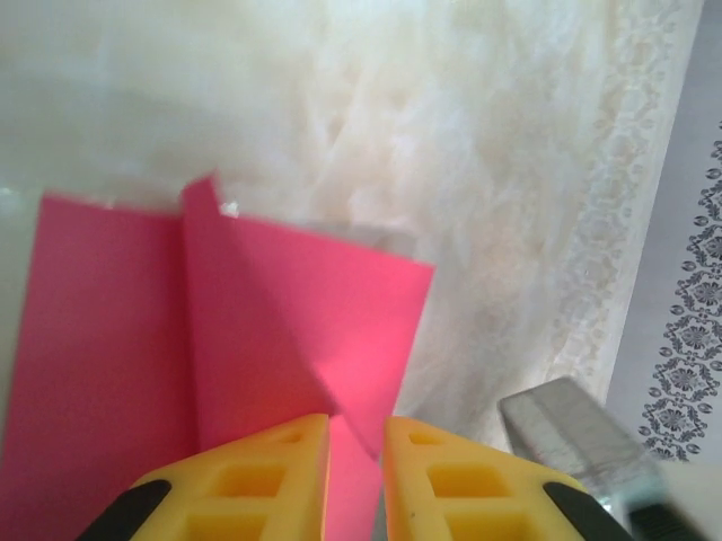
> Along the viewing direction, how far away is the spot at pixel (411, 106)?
approx. 11.6 centimetres
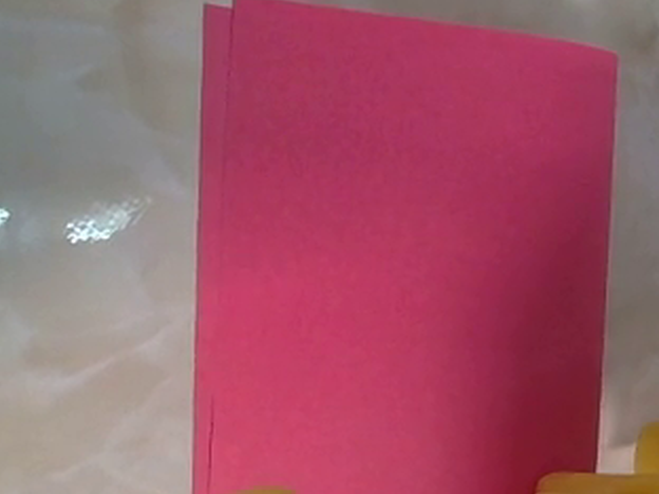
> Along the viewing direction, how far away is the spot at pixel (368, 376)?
approx. 14.7 centimetres
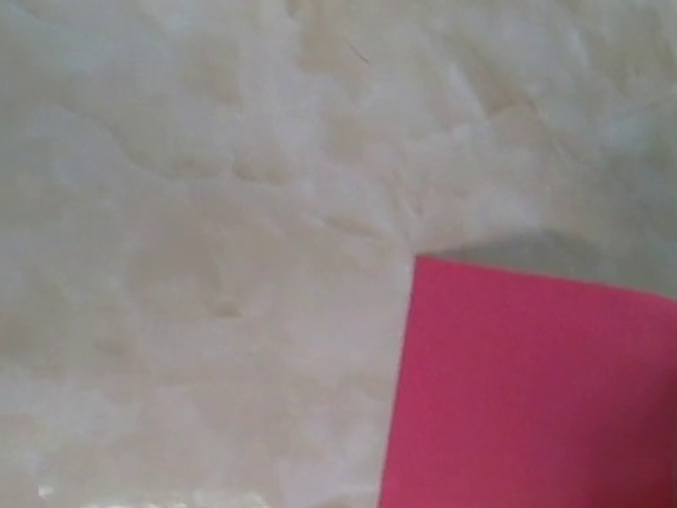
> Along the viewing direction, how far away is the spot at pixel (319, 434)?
approx. 23.3 centimetres
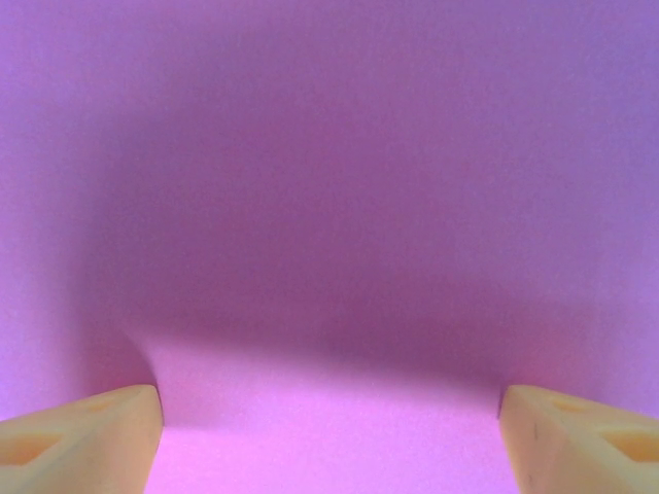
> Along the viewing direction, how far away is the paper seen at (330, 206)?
approx. 7.7 centimetres
